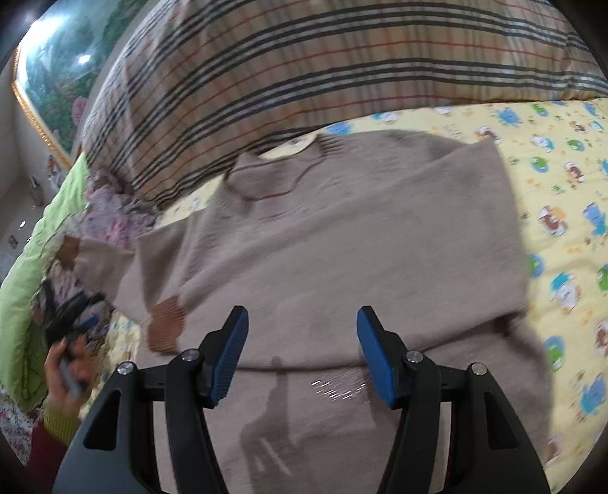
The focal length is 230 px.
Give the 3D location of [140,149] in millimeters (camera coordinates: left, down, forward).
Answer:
(336, -212, 367)

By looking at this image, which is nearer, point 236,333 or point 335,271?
point 236,333

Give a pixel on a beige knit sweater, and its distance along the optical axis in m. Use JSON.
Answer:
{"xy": [342, 247], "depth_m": 0.209}

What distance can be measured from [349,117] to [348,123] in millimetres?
14

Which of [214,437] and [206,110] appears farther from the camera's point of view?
[206,110]

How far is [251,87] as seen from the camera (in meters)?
0.27

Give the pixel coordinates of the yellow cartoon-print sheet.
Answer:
(570, 189)

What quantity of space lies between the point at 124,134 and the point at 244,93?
0.952 ft

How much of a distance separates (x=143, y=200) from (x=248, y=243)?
42.0 cm

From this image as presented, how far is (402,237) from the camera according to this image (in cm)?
18.6

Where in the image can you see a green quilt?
[27, 304]

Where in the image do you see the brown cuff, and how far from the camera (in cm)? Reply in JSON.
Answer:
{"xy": [165, 323], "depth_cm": 27.4}

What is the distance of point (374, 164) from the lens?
23.3cm

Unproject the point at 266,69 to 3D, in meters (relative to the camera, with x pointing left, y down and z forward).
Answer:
(0.047, -0.247, 0.245)

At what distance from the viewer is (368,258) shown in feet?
0.64

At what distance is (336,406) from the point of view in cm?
15.3

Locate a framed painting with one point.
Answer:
(57,57)

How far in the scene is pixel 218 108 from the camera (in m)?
0.30

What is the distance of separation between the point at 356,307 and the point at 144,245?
33.1 centimetres

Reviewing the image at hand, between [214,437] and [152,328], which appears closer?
[214,437]

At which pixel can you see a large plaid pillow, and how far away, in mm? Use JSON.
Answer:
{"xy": [323, 68], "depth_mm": 238}

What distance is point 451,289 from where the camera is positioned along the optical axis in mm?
141

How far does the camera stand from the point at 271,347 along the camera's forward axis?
20.1 centimetres
